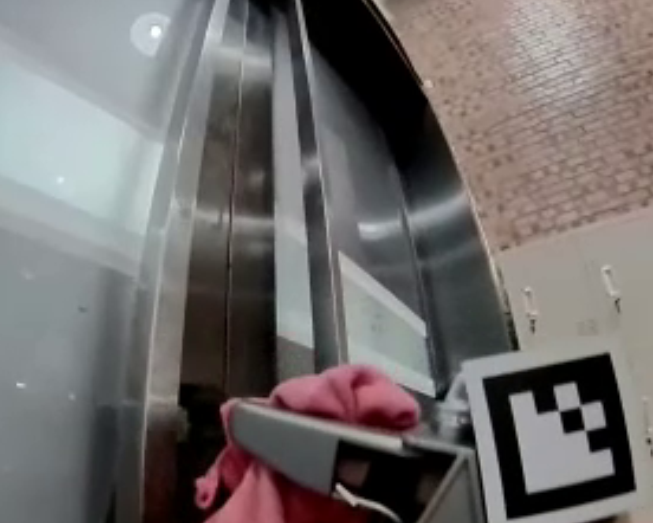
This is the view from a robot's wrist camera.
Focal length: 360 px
farther target (the spot at (382, 197), the cloth located at (287, 505)) - the spot at (382, 197)
which nearer the spot at (190, 495) or the spot at (353, 280) - the spot at (190, 495)
nearer item, the spot at (204, 159) vs the spot at (557, 512) - the spot at (557, 512)
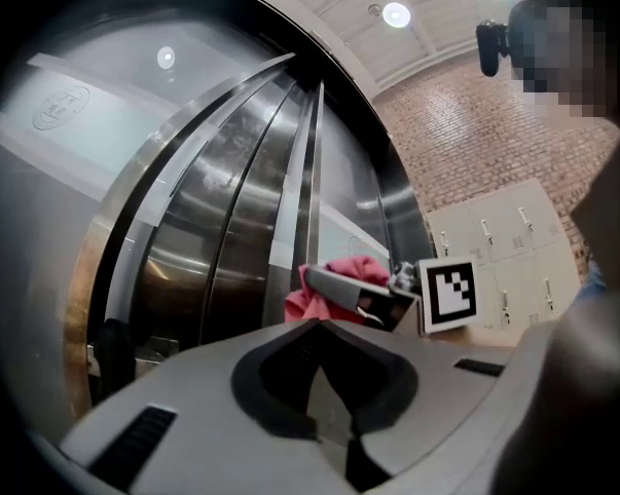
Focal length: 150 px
farther target (the spot at (438, 179), the cloth located at (344, 272)) - the spot at (438, 179)
which nearer the spot at (189, 274) or the spot at (201, 212) - the spot at (189, 274)
nearer item, the spot at (428, 321) vs the spot at (197, 255) - the spot at (428, 321)
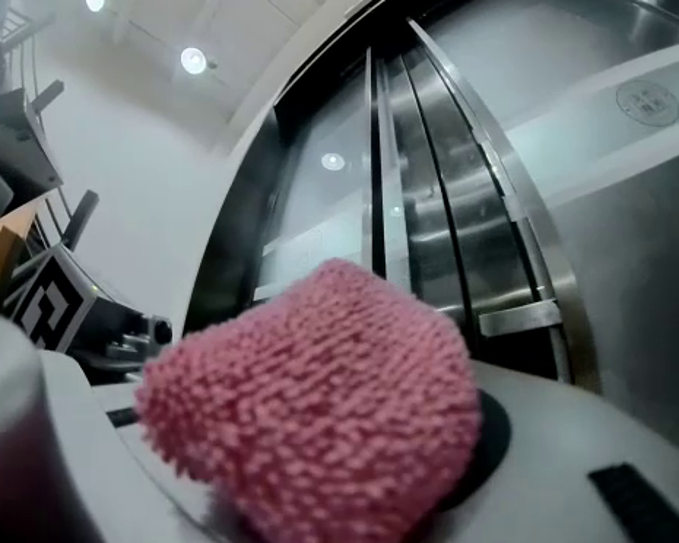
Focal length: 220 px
farther target (the spot at (552, 82), the spot at (180, 241)) - the spot at (180, 241)
which nearer the spot at (364, 218) or the spot at (305, 142) - the spot at (364, 218)
nearer item, the spot at (359, 82) vs the spot at (357, 225) - the spot at (357, 225)
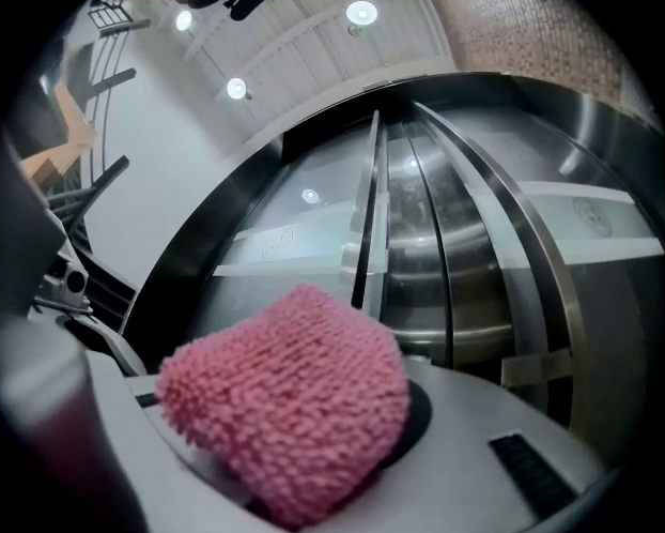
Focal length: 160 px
farther target (the spot at (348, 181), the bar located at (368, 215)) - the spot at (348, 181)
which nearer the spot at (238, 218) or the spot at (446, 162) - the spot at (446, 162)
nearer item, the spot at (253, 140) vs the spot at (436, 262) - the spot at (436, 262)
